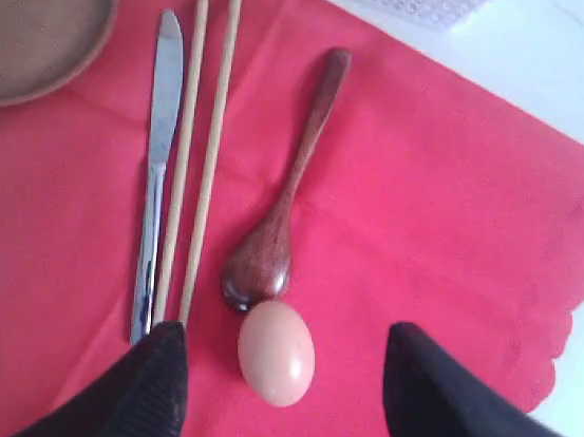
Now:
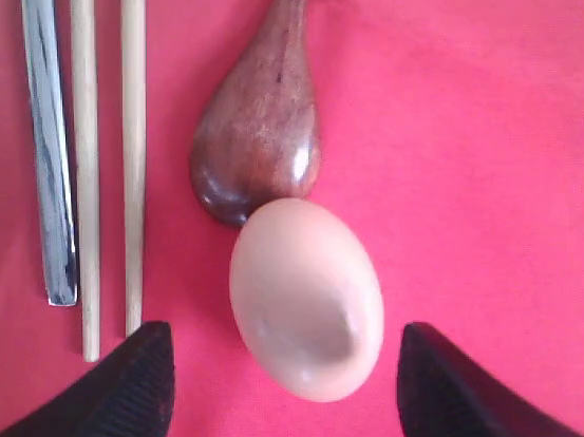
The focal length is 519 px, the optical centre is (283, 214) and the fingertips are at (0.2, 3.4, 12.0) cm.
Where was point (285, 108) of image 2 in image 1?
[276, 255]
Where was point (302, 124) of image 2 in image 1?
[284, 263]
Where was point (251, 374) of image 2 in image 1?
[237, 393]
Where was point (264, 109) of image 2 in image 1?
[266, 254]
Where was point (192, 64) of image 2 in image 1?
[229, 227]
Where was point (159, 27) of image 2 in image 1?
[215, 207]
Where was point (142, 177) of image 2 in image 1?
[194, 280]
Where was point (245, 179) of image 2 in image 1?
[251, 288]
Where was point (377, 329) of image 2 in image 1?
[311, 371]
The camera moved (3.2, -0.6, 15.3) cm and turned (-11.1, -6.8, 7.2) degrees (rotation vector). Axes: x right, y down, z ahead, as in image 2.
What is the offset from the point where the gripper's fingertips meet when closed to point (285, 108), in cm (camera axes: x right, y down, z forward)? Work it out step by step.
Same point in image 1: (276, 255)
Lens distortion: small
Without the rotation = (276, 255) rotated by (11.1, 6.8, -7.2) degrees = (337, 151)
Shift in x = 337 - 285 = 52 px
Pixels from centre = 337 - 283 = 54 px
Depth = (focal length * move right - pixels from centre * move ahead) / shift = (519 * 3.2 - 54 * 15.3) / 52 = (1660.8 - 826.2) / 52 = 834.6 / 52 = 16.1 cm
Right of the camera = (x - centre x) * depth / focal length = (285 - 283) * 16.1 / 519 = 0.1 cm
Down from the camera = (y - centre y) * depth / focal length = (108 - 214) * 16.1 / 519 = -3.3 cm
Offset = (right, down, depth) - fingertips = (0.1, -3.3, 16.1) - (0.2, 3.4, 12.0) = (-0.1, -6.7, 4.1) cm
If I closed now, would that point be between the fingertips? no
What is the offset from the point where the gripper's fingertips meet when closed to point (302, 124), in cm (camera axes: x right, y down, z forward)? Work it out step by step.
Same point in image 1: (284, 263)
Lens distortion: small
Without the rotation = (284, 263) rotated by (11.1, 6.8, -7.2) degrees = (346, 158)
Shift in x = 346 - 302 = 44 px
Pixels from centre = 346 - 283 = 63 px
Depth = (focal length * move right - pixels from centre * move ahead) / shift = (519 * 3.2 - 63 * 15.3) / 44 = (1660.8 - 963.9) / 44 = 696.9 / 44 = 15.8 cm
Right of the camera = (x - centre x) * depth / focal length = (302 - 283) * 15.8 / 519 = 0.6 cm
Down from the camera = (y - centre y) * depth / focal length = (124 - 214) * 15.8 / 519 = -2.7 cm
Offset = (right, down, depth) - fingertips = (0.6, -2.7, 15.8) - (0.2, 3.4, 12.0) = (0.4, -6.1, 3.8) cm
If I closed now, would that point be between the fingertips? no
